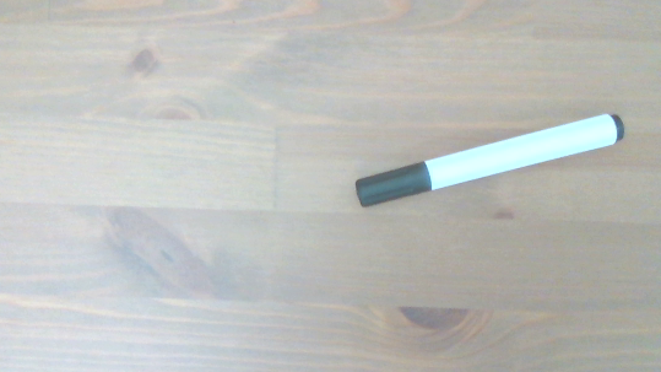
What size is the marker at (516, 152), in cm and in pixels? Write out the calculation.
True span ≈ 12.9 cm
Edge pixels: (357, 193), (623, 125)
Span in pixels = √((623 − 357)² + (193 − 125)²) = 275 px
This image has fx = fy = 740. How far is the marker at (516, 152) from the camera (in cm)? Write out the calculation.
Depth = focal length × true span ÷ span in pixels = 740 × 12.9 ÷ 275 = 34.7 cm
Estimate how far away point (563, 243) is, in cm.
36.8
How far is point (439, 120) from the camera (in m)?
0.370
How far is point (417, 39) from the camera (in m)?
0.372
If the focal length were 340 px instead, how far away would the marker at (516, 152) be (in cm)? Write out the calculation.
Depth = focal length × true span ÷ span in pixels = 340 × 12.9 ÷ 275 = 15.9 cm
